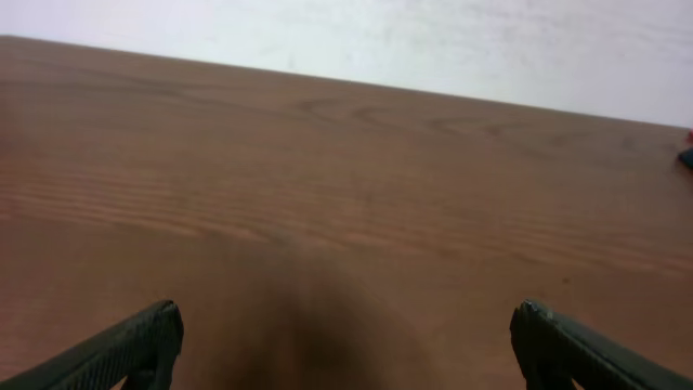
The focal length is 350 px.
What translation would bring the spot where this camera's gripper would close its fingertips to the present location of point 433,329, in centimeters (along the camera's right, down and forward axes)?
(7.0, 7.5, 18.9)

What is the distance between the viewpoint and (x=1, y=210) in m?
0.31

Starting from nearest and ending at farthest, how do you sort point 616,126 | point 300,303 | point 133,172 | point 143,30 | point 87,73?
point 300,303 → point 133,172 → point 87,73 → point 143,30 → point 616,126

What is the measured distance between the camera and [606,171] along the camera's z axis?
0.50 meters

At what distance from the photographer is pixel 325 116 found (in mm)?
498

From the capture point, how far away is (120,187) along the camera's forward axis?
34.7cm

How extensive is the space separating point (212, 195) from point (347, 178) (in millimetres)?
146

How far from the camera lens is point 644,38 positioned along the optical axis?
542 millimetres

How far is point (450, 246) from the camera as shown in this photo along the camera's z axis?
13.89 inches

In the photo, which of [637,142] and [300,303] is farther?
[637,142]

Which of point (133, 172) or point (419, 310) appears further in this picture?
point (133, 172)

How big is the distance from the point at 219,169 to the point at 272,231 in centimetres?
10.7

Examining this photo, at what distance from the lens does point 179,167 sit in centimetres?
38.0

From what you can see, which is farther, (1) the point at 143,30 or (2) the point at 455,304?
(1) the point at 143,30

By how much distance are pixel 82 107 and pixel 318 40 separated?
0.33 m

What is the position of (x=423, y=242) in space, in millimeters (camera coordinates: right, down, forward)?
(76, 46, 353)

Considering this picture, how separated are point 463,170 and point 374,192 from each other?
0.13 meters

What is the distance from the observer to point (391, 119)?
0.52 m

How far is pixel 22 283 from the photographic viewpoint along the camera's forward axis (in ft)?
0.86

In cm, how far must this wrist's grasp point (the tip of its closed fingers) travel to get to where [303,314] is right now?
19.6

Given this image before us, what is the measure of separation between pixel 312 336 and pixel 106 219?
21.6 centimetres

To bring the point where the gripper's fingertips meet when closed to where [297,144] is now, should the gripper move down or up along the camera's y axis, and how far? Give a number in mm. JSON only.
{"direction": "up", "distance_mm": 97}

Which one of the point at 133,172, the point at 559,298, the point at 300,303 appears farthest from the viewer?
the point at 133,172

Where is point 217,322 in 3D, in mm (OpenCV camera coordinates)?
(-99, 95, 263)

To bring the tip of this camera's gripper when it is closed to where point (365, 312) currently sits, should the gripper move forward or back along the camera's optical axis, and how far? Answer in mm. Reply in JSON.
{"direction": "forward", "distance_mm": 191}

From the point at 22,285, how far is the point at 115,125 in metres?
0.22

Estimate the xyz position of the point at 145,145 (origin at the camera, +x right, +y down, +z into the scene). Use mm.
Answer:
(-232, -57, 399)
